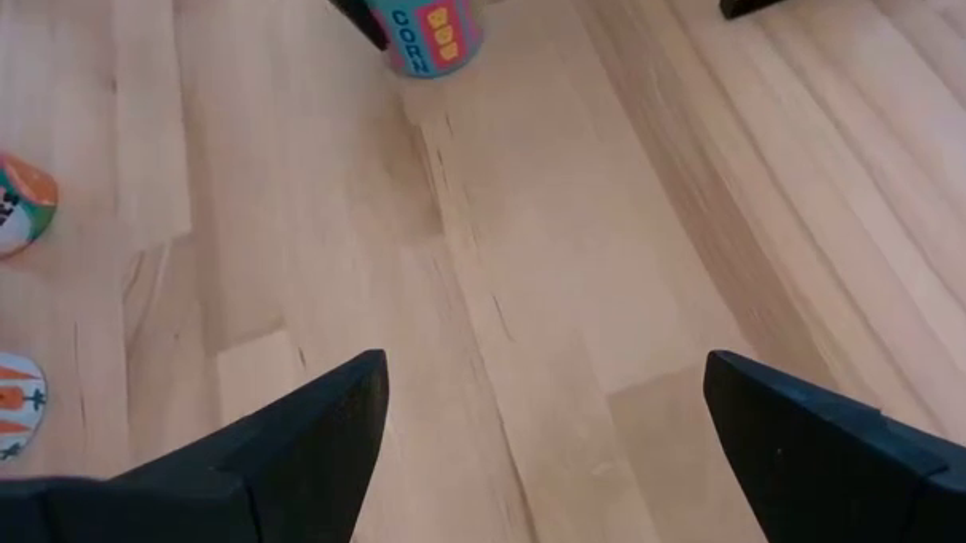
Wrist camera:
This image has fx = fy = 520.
If the gripper were to line up with the teal-and-pink can at (420, 23), would it shift left or right?
Answer: Horizontally, the teal-and-pink can at (420, 23) is offset from the gripper to the left.
Along the approach direction, how far is the teal-and-pink can at (420, 23) past the fingertips?
Answer: In the gripper's forward direction, the gap from the tips to the teal-and-pink can at (420, 23) measures 203 mm.
